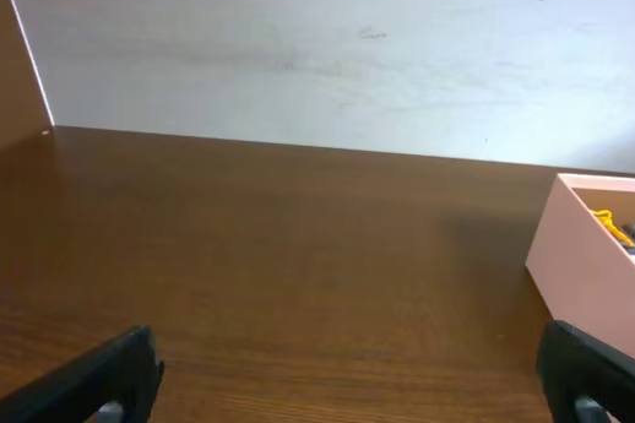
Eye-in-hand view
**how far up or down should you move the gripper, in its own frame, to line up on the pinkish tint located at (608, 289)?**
0.096 m down

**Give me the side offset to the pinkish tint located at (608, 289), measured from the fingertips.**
0.171 m to the right

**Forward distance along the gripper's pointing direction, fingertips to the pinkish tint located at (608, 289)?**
0.141 m

